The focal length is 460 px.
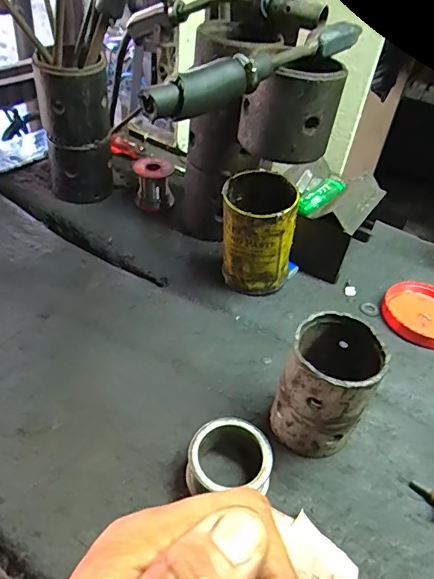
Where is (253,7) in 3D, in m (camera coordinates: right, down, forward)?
(0.037, -0.291, 0.472)

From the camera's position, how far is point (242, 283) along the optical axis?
1.662 ft

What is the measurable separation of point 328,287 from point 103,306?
258 millimetres

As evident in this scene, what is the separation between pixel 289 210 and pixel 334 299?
0.140m

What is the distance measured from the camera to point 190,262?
55.2 cm

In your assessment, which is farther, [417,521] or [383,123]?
[383,123]

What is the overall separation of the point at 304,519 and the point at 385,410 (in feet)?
0.448

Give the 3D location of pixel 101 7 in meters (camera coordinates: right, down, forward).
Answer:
(-0.122, -0.298, 0.484)

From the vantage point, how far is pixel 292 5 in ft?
1.517

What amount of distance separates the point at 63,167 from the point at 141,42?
222 mm

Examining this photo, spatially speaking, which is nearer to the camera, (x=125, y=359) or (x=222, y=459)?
(x=222, y=459)

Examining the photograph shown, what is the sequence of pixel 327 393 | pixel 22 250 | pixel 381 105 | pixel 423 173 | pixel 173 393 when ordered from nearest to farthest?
pixel 327 393 < pixel 173 393 < pixel 22 250 < pixel 381 105 < pixel 423 173

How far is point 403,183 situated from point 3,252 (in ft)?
8.167

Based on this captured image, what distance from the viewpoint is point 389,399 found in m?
0.432

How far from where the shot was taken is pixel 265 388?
1.388 ft

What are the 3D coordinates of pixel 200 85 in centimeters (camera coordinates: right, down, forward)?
(-1.1, -13.8, 31.0)

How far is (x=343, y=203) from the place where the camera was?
515mm

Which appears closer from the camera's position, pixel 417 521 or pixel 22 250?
pixel 417 521

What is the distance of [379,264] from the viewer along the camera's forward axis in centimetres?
58.6

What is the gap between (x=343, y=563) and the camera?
0.319 metres

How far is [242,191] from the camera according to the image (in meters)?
0.495

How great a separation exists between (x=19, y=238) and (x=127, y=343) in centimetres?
21.7

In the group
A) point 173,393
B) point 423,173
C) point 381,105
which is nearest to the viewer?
point 173,393
